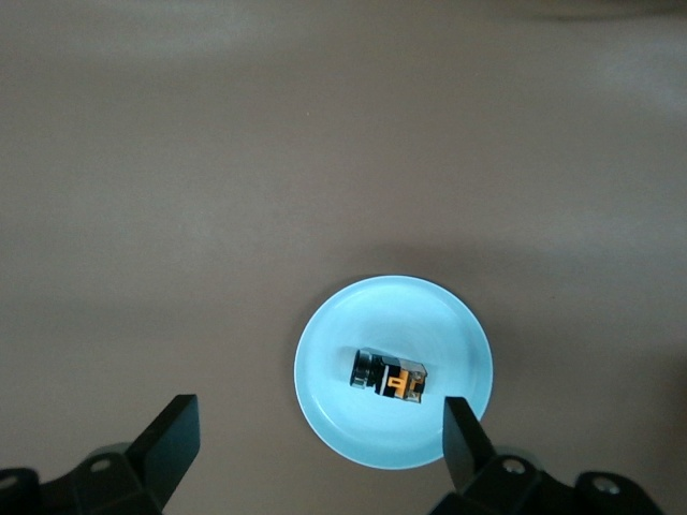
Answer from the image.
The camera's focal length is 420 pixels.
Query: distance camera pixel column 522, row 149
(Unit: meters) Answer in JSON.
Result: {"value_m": 0.39}
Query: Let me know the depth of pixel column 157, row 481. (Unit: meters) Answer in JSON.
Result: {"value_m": 0.12}
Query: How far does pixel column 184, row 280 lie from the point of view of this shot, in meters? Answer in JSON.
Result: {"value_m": 0.41}
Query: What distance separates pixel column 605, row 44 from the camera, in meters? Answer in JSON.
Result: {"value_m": 0.39}
